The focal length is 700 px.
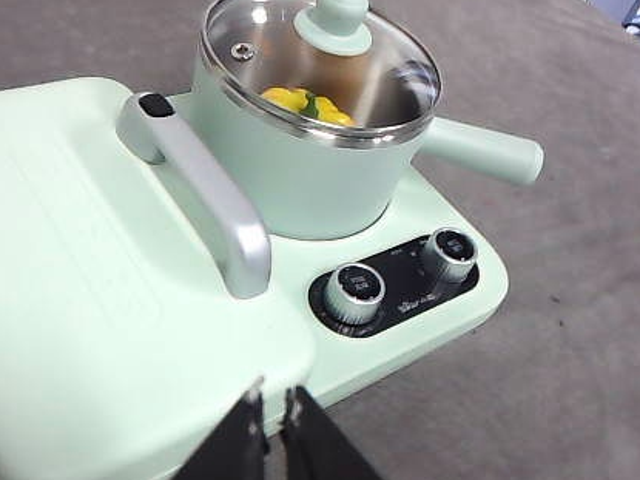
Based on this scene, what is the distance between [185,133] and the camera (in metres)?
0.38

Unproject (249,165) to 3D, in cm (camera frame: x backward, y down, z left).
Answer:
(-41.7, -4.4, 4.3)

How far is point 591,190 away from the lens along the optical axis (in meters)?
0.69

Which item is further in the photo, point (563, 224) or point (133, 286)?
point (563, 224)

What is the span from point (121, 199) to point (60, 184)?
0.03 m

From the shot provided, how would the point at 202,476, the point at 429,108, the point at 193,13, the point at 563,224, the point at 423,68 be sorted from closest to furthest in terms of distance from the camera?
the point at 202,476
the point at 429,108
the point at 423,68
the point at 563,224
the point at 193,13

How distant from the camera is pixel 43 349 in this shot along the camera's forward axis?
1.022 feet

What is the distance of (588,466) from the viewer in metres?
0.47

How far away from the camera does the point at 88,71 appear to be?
1.959ft

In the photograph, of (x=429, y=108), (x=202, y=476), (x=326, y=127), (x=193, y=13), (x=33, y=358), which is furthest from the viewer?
(x=193, y=13)

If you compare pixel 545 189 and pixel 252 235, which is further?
pixel 545 189

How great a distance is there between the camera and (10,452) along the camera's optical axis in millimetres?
280

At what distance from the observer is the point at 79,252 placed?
353 millimetres

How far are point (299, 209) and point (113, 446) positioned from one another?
0.19 m

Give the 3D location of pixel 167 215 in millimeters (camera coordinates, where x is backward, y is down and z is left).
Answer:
(-386, -14, 85)

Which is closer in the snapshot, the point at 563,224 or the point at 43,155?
the point at 43,155

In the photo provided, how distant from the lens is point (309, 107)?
42.4cm

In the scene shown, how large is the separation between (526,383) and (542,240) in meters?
0.16

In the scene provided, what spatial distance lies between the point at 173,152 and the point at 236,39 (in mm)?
105

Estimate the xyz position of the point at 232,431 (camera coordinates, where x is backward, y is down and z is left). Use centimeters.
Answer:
(-10.2, 2.8, 1.3)

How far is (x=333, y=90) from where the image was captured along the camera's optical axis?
1.426 feet

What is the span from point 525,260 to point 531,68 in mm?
323

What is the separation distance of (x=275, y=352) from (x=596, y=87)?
2.102 feet
